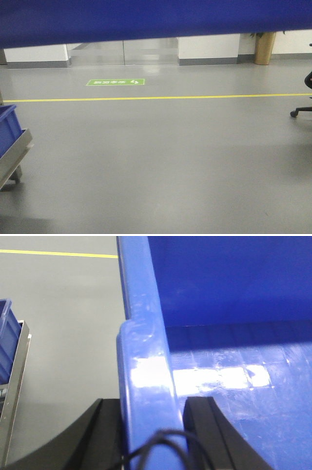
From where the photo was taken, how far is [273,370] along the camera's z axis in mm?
299

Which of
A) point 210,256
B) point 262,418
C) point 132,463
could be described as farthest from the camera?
point 262,418

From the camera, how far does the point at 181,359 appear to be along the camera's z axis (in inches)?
12.12

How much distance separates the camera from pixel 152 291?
10.4 cm

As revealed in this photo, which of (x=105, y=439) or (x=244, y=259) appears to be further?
(x=244, y=259)

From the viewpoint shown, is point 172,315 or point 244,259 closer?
point 244,259

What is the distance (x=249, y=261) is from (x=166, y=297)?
0.10 meters

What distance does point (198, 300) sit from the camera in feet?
0.89

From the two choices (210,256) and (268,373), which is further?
(268,373)

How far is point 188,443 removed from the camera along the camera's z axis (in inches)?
3.54

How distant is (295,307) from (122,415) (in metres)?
0.32

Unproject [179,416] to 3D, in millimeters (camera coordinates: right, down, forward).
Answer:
(12, 30, 98)

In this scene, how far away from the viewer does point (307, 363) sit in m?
0.35

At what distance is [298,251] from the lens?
25.4cm

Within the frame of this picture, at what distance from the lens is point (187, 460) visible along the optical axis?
0.299 feet

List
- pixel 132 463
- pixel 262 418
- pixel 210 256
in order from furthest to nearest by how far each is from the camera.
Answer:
1. pixel 262 418
2. pixel 210 256
3. pixel 132 463

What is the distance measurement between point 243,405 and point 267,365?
5.7cm

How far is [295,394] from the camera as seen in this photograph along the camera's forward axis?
12.32 inches

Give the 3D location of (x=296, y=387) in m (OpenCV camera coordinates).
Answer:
(0.192, 0.058, 0.319)

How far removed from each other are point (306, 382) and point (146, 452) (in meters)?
0.33

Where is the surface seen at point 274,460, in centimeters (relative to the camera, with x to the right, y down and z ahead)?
(13.7, 12.8, 26.5)

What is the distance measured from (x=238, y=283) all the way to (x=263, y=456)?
0.641 ft

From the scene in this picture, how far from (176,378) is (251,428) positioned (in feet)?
0.35
